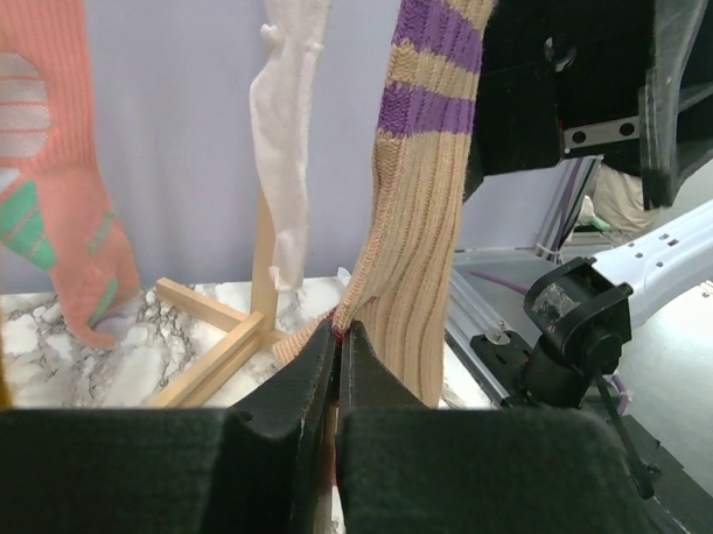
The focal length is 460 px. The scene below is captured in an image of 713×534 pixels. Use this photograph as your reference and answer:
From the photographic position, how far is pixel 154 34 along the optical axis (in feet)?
1.457

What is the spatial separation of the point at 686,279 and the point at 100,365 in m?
0.536

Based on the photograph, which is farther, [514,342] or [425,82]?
[514,342]

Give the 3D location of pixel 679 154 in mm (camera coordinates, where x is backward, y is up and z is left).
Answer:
(-175, 44, -126)

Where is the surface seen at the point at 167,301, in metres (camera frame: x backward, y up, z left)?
(-0.509, -0.038, 0.210)

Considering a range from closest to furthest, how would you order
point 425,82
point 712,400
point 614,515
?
1. point 614,515
2. point 425,82
3. point 712,400

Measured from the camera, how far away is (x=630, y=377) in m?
0.533

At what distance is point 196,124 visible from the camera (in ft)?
1.639

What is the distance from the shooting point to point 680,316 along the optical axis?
2.242 feet

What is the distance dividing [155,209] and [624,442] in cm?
54.8

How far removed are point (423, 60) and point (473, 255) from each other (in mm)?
646

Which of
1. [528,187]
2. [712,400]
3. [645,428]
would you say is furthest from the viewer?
[528,187]

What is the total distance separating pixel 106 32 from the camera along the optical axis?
1.409ft

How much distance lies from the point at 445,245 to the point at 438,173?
2.5cm

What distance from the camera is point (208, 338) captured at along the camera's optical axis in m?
0.472

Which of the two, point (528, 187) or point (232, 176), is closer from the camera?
point (232, 176)

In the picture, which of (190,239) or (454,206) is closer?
(454,206)

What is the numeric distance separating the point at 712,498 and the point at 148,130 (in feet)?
2.139

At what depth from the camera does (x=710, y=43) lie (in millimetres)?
169

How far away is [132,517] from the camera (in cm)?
2.9

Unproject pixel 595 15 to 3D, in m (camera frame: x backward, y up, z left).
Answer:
(-0.188, 0.105, -0.100)

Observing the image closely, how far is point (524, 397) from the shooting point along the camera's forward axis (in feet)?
1.531

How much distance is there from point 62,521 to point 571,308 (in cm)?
42.3
